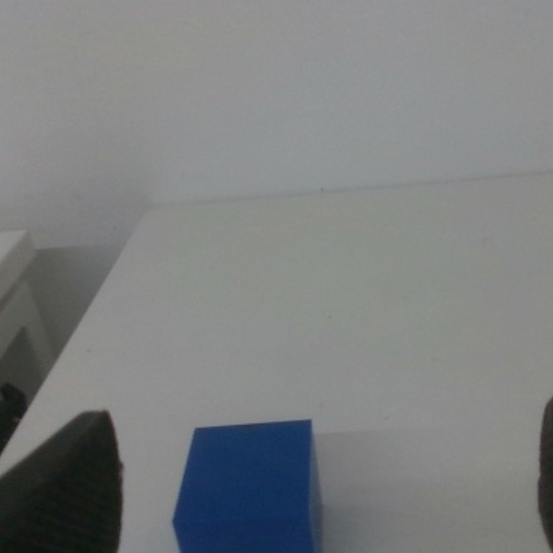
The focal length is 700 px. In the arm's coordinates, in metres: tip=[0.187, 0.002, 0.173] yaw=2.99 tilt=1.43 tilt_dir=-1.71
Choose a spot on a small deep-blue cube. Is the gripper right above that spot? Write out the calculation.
Small deep-blue cube: at (247, 508)
Where the gripper would land: below the image
Gap right in the image: about -0.039 m
Gap up in the image: about 0.097 m
Image right, in the arm's axes = (cos(yaw), sin(yaw)) = (cos(2.99), sin(2.99)) = (-0.989, 0.151)
Image up, in the arm's axes = (-sin(yaw), cos(yaw)) = (-0.151, -0.989)
Move = gap right * image right + gap up * image up = -0.039 * (-0.989, 0.151) + 0.097 * (-0.151, -0.989) = (0.024, -0.102) m
Goal = tip + move = (0.187, 0.002) + (0.024, -0.102) = (0.211, -0.100) m
Distance to move = sqrt(0.024^2 + (-0.102)^2) = 0.105 m
Lined up (within 0.02 m)? 0.105 >= 0.02, so no
